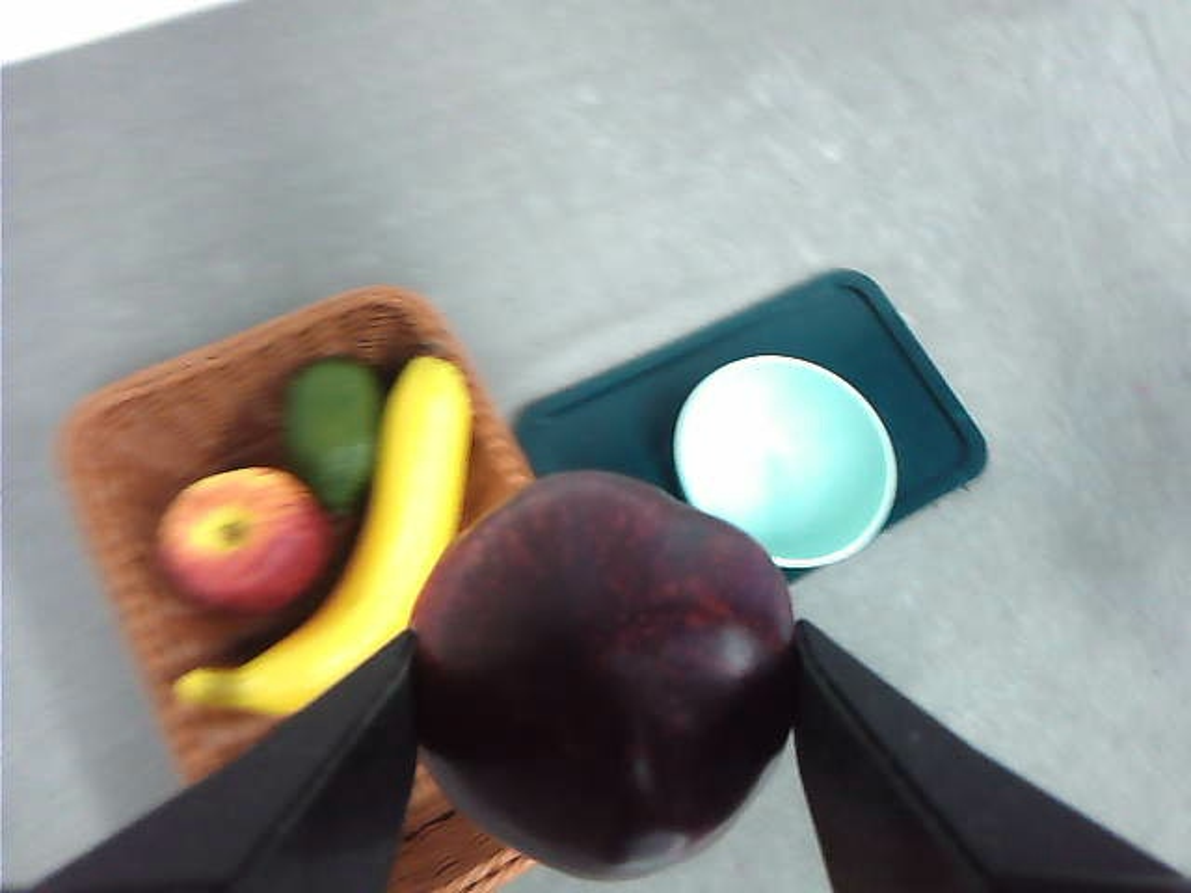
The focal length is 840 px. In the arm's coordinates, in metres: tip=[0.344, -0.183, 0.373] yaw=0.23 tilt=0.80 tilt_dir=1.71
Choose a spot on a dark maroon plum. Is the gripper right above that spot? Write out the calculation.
Dark maroon plum: at (605, 631)
Going straight down, the gripper lands at: (616, 650)
Error right in the image ≈ -0.004 m
Error up in the image ≈ -0.002 m
Image right, in the arm's axes = (cos(yaw), sin(yaw)) = (cos(0.23), sin(0.23)) = (0.974, 0.228)
Image up, in the arm's axes = (-sin(yaw), cos(yaw)) = (-0.228, 0.974)
Move = error right × image right + error up × image up = -0.004 × (0.974, 0.228) + (-0.002) × (-0.228, 0.974) = (-0.003, -0.003) m
Target = tip + move = (0.344, -0.183) + (-0.003, -0.003) = (0.341, -0.186) m
Length of the move = √((-0.003)² + (-0.003)²) = 0.004 m
Lined up (within 0.02 m)? 0.004 < 0.02, so yes
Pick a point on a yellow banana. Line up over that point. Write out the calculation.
Yellow banana: at (419, 479)
Going straight down, the gripper lands at: (616, 650)
Error right in the image ≈ -0.071 m
Error up in the image ≈ 0.138 m
Image right, in the arm's axes = (cos(yaw), sin(yaw)) = (cos(0.23), sin(0.23)) = (0.974, 0.228)
Image up, in the arm's axes = (-sin(yaw), cos(yaw)) = (-0.228, 0.974)
Move = error right × image right + error up × image up = -0.071 × (0.974, 0.228) + 0.138 × (-0.228, 0.974) = (-0.101, 0.118) m
Target = tip + move = (0.344, -0.183) + (-0.101, 0.118) = (0.243, -0.065) m
Length of the move = √((-0.101)² + 0.118²) = 0.155 m
Lined up to begin with (within 0.02 m)? 0.155 ≥ 0.02, so no
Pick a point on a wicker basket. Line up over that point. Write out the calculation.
Wicker basket: at (192, 417)
Going straight down, the gripper lands at: (616, 650)
Error right in the image ≈ -0.194 m
Error up in the image ≈ 0.180 m
Image right, in the arm's axes = (cos(yaw), sin(yaw)) = (cos(0.23), sin(0.23)) = (0.974, 0.228)
Image up, in the arm's axes = (-sin(yaw), cos(yaw)) = (-0.228, 0.974)
Move = error right × image right + error up × image up = -0.194 × (0.974, 0.228) + 0.180 × (-0.228, 0.974) = (-0.230, 0.131) m
Target = tip + move = (0.344, -0.183) + (-0.230, 0.131) = (0.114, -0.052) m
Length of the move = √((-0.230)² + 0.131²) = 0.265 m
Lined up to begin with (within 0.02 m)? 0.265 ≥ 0.02, so no
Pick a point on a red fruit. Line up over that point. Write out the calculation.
Red fruit: at (246, 531)
Going straight down, the gripper lands at: (616, 650)
Error right in the image ≈ -0.145 m
Error up in the image ≈ 0.106 m
Image right, in the arm's axes = (cos(yaw), sin(yaw)) = (cos(0.23), sin(0.23)) = (0.974, 0.228)
Image up, in the arm's axes = (-sin(yaw), cos(yaw)) = (-0.228, 0.974)
Move = error right × image right + error up × image up = -0.145 × (0.974, 0.228) + 0.106 × (-0.228, 0.974) = (-0.165, 0.070) m
Target = tip + move = (0.344, -0.183) + (-0.165, 0.070) = (0.179, -0.113) m
Length of the move = √((-0.165)² + 0.070²) = 0.179 m
Lined up to begin with (within 0.02 m)? 0.179 ≥ 0.02, so no
